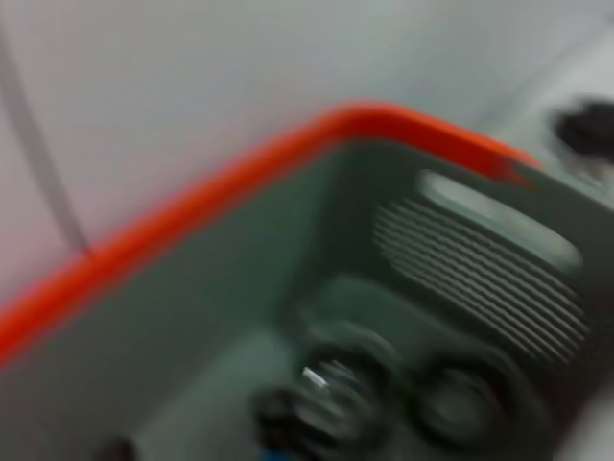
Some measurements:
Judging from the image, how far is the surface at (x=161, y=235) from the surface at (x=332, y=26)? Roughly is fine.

183 mm.

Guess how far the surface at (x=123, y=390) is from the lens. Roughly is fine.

402 mm.

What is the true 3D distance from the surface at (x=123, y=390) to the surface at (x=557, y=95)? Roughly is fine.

605 mm.

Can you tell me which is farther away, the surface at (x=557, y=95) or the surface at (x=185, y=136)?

The surface at (x=557, y=95).

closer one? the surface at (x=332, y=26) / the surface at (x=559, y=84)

The surface at (x=332, y=26).

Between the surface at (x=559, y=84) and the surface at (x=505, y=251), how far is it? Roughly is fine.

417 mm.

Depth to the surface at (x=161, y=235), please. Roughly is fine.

346 mm.

